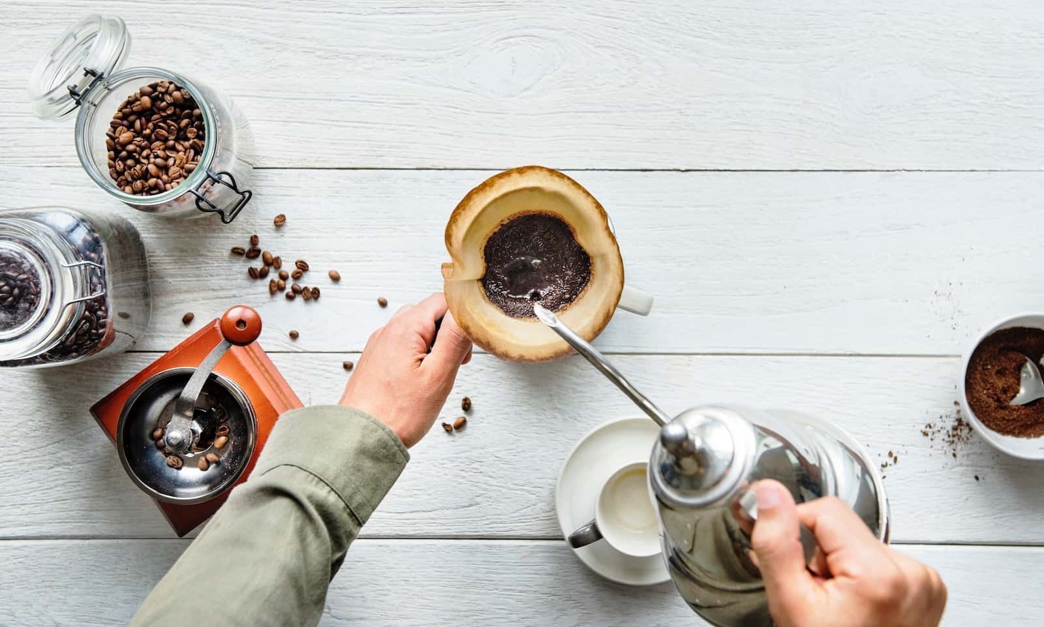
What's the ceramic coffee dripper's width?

From the image, the width of the ceramic coffee dripper is estimated at 13.5 cm.

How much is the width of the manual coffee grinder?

The manual coffee grinder is approximately 11.9 cm in width.

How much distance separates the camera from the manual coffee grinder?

In this image, the depth of the manual coffee grinder is roughly 85.1 cm.

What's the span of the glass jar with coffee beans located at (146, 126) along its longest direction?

From one end to the other, the glass jar with coffee beans located at (146, 126) is roughly 20.0 cm.

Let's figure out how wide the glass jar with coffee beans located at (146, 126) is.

Edge to edge, the glass jar with coffee beans located at (146, 126) spans 11.1 cm.

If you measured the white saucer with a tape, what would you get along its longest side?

The span of the white saucer along its longest direction is 12.9 cm.

